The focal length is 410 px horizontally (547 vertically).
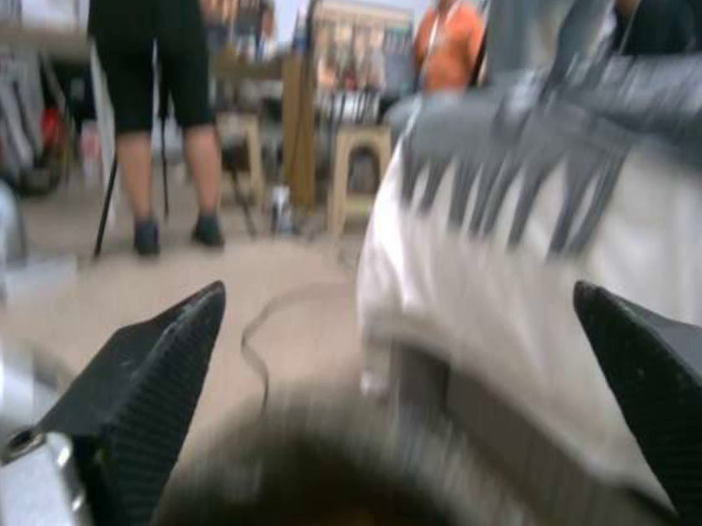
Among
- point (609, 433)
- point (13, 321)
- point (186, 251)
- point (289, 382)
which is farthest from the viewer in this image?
point (186, 251)

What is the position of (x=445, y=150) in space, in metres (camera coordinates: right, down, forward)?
(0.156, -0.137, 0.674)

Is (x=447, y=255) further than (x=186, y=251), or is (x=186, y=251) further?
(x=186, y=251)

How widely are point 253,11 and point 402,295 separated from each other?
2.441m

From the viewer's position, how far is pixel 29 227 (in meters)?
1.984

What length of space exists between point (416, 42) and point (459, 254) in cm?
209.2

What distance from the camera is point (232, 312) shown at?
4.387 ft

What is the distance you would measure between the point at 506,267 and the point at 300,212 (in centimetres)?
201.1

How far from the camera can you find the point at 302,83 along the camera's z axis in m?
2.424

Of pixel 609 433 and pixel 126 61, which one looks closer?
pixel 609 433

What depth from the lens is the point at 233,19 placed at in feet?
8.831

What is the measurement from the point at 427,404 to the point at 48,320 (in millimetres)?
1114

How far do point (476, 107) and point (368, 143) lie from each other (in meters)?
1.471

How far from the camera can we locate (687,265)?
0.344 m

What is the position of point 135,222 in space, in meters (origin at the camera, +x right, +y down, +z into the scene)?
(-0.870, -0.123, 1.700)

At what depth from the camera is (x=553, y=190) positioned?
1.558ft

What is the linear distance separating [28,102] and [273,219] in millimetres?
1936

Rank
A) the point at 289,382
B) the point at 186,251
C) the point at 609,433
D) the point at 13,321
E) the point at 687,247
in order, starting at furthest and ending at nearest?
1. the point at 186,251
2. the point at 13,321
3. the point at 289,382
4. the point at 609,433
5. the point at 687,247

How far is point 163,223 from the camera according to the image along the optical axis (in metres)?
2.117

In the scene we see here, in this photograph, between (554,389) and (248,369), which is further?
(248,369)

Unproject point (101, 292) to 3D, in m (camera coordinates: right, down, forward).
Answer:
(-0.836, 0.075, 1.409)

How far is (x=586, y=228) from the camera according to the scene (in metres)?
0.432

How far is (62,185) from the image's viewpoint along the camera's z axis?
2.755 metres
